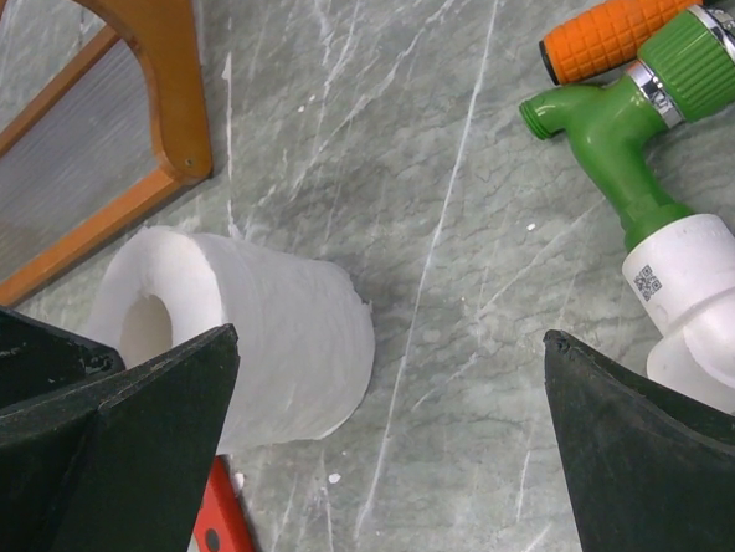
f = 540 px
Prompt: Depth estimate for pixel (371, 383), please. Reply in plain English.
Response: The image puts pixel (371, 383) at a depth of 0.294 m.

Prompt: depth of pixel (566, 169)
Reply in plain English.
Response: The camera is separated from pixel (566, 169) by 0.243 m.

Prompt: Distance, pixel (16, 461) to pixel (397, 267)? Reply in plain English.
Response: The straight-line distance between pixel (16, 461) and pixel (397, 267) is 0.231 m.

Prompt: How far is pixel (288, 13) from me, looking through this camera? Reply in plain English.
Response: The distance between the lens and pixel (288, 13) is 0.374 m.

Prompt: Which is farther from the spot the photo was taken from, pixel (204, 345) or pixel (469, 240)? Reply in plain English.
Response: Comparing how far pixel (204, 345) and pixel (469, 240) are from the camera, the farther is pixel (469, 240).

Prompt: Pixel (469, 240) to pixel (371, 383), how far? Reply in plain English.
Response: A string stretched from pixel (469, 240) to pixel (371, 383) would measure 0.094 m.

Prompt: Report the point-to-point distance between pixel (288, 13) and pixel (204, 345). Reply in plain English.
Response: A straight line from pixel (288, 13) to pixel (204, 345) would be 0.313 m long.

